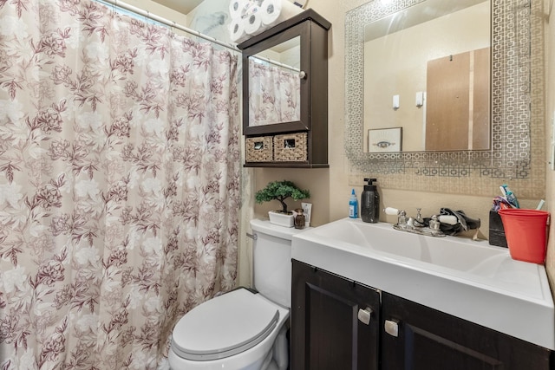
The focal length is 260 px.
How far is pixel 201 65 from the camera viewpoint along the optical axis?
58.8 inches

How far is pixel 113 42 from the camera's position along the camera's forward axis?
1.22 m

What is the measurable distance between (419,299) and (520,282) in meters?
0.23

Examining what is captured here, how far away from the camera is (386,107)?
3.65 ft

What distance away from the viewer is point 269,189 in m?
1.43

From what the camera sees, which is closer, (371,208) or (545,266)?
(545,266)

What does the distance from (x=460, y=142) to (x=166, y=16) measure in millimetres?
2374

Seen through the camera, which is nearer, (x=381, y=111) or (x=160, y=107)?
(x=381, y=111)

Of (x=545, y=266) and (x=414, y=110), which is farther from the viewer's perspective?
(x=414, y=110)

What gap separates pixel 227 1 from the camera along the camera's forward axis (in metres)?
1.83

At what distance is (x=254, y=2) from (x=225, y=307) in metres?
1.58

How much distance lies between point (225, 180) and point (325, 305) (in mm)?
995

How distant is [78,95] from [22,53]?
212 millimetres

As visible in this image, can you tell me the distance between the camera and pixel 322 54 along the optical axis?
4.11 ft

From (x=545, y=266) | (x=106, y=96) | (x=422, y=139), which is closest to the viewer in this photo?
(x=545, y=266)

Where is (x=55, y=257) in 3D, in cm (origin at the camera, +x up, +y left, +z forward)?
(-32, 96, 111)

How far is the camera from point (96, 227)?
3.98ft

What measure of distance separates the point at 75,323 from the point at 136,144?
88 cm

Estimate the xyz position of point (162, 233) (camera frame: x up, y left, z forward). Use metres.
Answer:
(-0.26, 0.62, 1.38)

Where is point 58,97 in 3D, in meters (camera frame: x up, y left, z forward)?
(0.37, 0.93, 1.09)

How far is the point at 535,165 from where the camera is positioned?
804mm

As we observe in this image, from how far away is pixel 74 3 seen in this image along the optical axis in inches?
43.3

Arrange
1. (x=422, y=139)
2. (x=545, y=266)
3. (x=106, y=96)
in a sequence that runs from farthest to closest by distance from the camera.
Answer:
(x=106, y=96)
(x=422, y=139)
(x=545, y=266)
